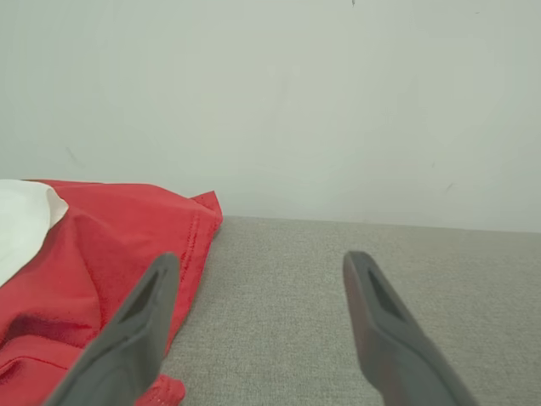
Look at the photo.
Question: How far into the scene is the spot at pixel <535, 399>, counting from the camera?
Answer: I'd say 0.250 m.

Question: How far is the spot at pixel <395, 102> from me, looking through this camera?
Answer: It's about 0.605 m away.

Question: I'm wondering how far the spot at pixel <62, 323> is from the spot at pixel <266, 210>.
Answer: They're about 0.454 m apart.

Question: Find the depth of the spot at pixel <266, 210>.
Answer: Looks like 0.660 m.

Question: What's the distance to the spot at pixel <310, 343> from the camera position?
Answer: Looks like 0.285 m.

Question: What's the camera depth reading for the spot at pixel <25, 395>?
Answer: I'd say 0.191 m.

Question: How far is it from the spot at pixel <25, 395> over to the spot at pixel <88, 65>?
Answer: 0.511 m or so.

